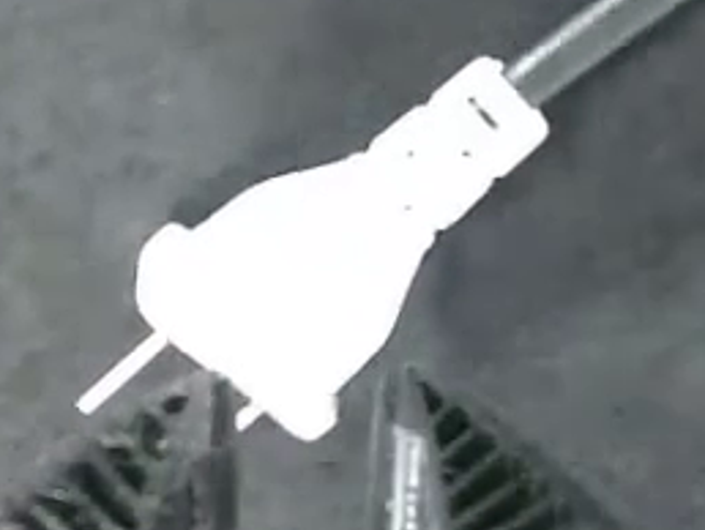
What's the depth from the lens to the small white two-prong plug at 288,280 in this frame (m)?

The z-distance from the camera to the small white two-prong plug at 288,280 is 0.118 m.

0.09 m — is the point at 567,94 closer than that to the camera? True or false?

False.

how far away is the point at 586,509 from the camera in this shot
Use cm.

The depth of the point at 586,509 is 10.8 cm.

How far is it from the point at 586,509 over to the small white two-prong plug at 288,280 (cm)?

The vector from the point at 586,509 to the small white two-prong plug at 288,280 has a length of 3.4 cm.

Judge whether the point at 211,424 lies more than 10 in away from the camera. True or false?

False.

